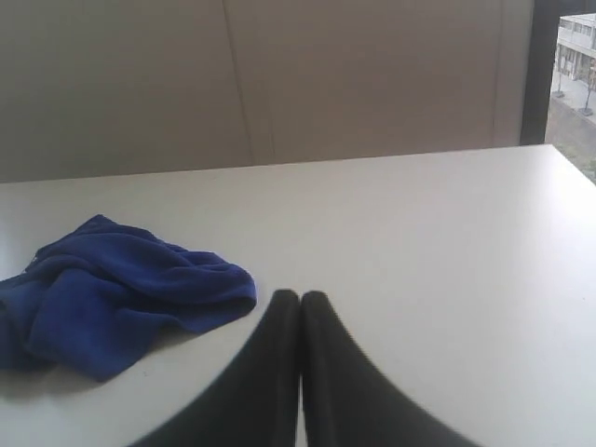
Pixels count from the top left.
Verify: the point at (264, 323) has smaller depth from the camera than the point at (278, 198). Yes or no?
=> Yes.
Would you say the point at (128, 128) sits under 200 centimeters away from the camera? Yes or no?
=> Yes.
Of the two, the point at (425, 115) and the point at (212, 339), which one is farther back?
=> The point at (425, 115).
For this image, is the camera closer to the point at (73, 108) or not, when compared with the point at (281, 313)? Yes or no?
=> No.
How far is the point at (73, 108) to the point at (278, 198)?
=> 64.6 centimeters.
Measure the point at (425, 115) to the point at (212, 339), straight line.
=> 82.7 centimeters.
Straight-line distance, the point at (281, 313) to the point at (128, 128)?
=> 105.0 centimeters.
